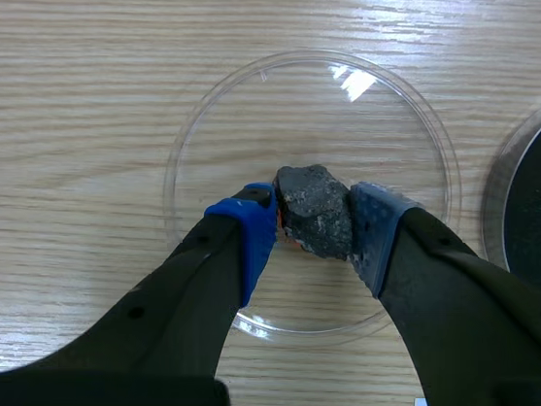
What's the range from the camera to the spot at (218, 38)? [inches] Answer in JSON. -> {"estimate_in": 4.9}
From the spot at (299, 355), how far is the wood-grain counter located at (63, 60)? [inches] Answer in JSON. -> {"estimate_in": 5.0}
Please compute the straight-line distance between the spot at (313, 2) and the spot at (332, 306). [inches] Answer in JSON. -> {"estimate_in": 4.0}
